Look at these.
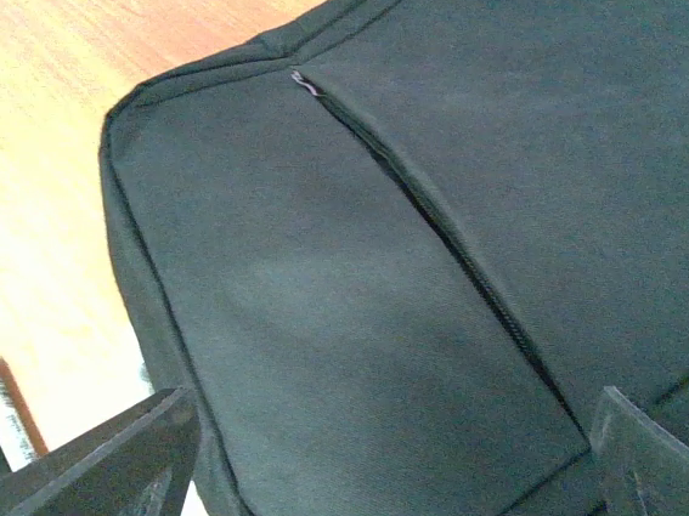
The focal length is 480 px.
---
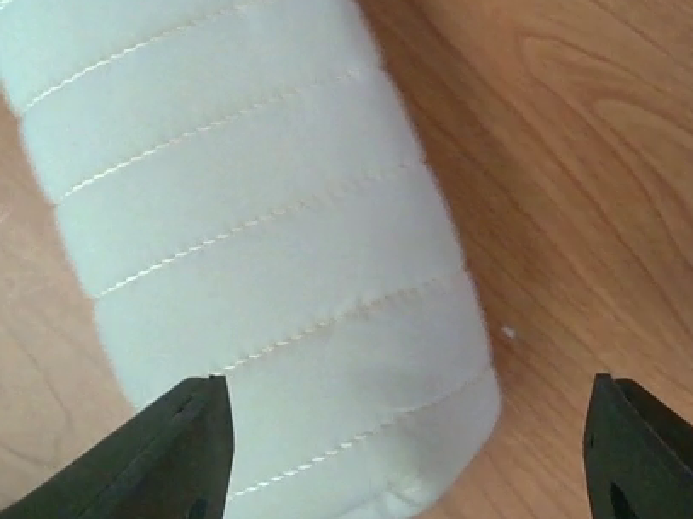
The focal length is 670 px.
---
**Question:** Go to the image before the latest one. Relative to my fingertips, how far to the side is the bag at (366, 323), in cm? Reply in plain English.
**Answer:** The lateral shift required before the jaws line up with the bag at (366, 323) is 1.1 centimeters to the left.

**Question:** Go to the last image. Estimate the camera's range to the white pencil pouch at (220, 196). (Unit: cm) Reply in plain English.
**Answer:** Looking through the camera, the white pencil pouch at (220, 196) is about 14.4 centimeters away.

